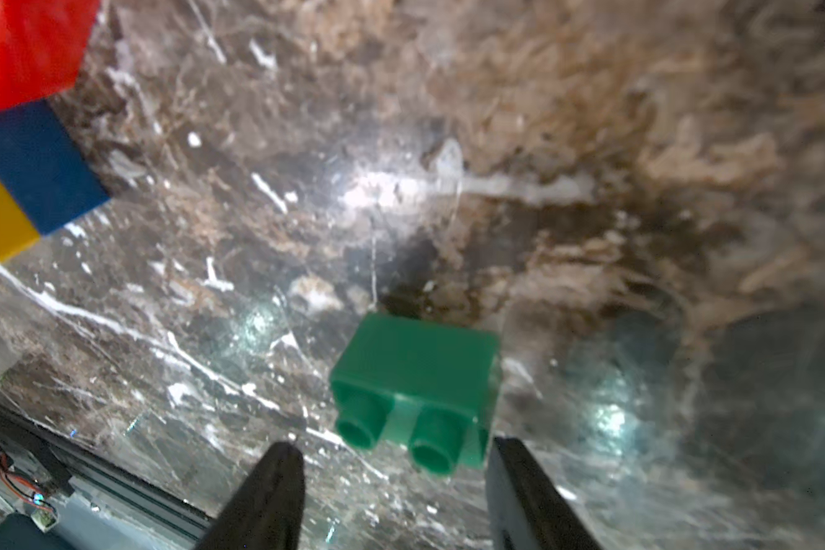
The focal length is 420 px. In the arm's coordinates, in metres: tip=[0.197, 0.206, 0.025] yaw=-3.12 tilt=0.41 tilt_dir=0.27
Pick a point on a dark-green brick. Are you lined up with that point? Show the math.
Dark-green brick: at (418, 369)
Spot straight below the gripper: (424, 396)
Gap right in the image ≈ 0.003 m
Gap up in the image ≈ 0.027 m
Image right, in the arm's axes = (cos(yaw), sin(yaw)) = (cos(-3.12), sin(-3.12)) = (-1.000, -0.022)
Image up, in the arm's axes = (-sin(yaw), cos(yaw)) = (0.022, -1.000)
Move = gap right × image right + gap up × image up = 0.003 × (-1.000, -0.022) + 0.027 × (0.022, -1.000) = (-0.002, -0.027) m
New position = tip + move = (0.197, 0.206) + (-0.002, -0.027) = (0.195, 0.179) m
Distance to move = √((-0.002)² + (-0.027)²) = 0.027 m
Lined up (within 0.02 m)? 0.027 ≥ 0.02, so no
